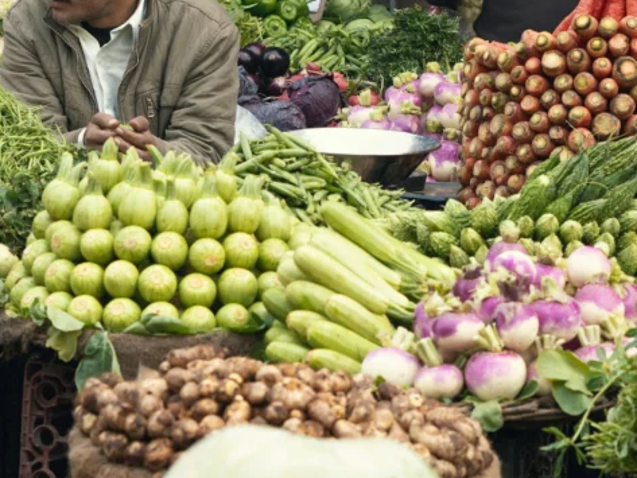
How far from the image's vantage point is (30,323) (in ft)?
12.6

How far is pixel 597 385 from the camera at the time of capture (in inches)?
133

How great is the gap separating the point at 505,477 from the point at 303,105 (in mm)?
3121

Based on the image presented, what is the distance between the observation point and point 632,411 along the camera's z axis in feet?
10.1

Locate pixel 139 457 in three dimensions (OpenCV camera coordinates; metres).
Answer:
(-0.35, 0.43, 3.04)

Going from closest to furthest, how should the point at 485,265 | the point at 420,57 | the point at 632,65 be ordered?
the point at 485,265
the point at 632,65
the point at 420,57

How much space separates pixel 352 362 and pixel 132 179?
0.83 metres

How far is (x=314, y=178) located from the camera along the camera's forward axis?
15.1ft

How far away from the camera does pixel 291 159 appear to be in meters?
4.71

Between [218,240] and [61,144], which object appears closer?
[218,240]

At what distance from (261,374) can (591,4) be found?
77.2 inches

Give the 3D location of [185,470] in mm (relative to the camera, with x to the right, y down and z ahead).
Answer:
(-131, 228, 1528)

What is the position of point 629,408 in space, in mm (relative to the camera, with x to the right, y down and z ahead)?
(607, 331, 3076)

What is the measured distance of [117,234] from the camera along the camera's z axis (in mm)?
3921

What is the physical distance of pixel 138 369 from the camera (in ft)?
12.4

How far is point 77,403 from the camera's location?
10.7ft

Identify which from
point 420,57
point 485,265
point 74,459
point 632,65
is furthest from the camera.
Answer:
point 420,57

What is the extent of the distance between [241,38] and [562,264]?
12.0 ft

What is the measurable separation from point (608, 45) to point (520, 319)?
1315 millimetres

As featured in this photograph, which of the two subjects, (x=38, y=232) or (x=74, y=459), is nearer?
(x=74, y=459)

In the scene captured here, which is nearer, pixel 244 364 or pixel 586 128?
pixel 244 364

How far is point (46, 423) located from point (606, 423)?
143cm

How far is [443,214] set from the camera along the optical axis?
4097 millimetres
